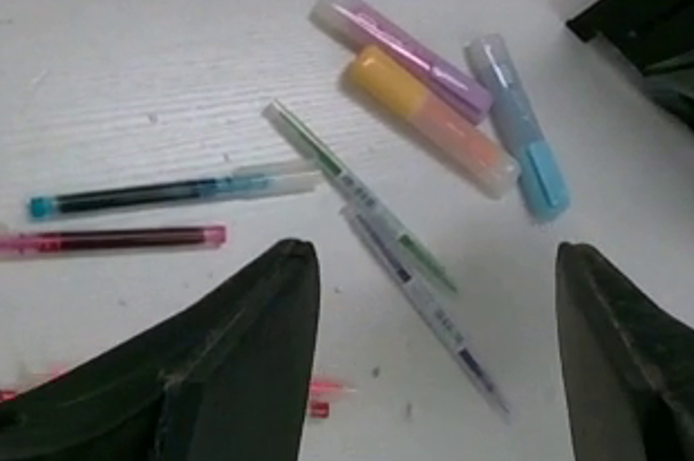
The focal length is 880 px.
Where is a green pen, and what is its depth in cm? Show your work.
Location: (357, 193)
Edges: (269, 104), (457, 292)
Size in pixels = √((457 - 269)² + (292 - 104)²) = 266 px
True size ≈ 14.6 cm
Depth = focal length · true size / size in pixels = 880 · 14.6 / 266 = 48.3 cm
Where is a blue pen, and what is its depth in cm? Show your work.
Location: (540, 177)
Edges: (482, 36), (556, 218)
Size in pixels = √((556 - 482)² + (218 - 36)²) = 196 px
True size ≈ 12.0 cm
Depth = focal length · true size / size in pixels = 880 · 12.0 / 196 = 53.9 cm
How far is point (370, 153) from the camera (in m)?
0.49
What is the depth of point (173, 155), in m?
0.44
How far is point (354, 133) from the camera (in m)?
0.49
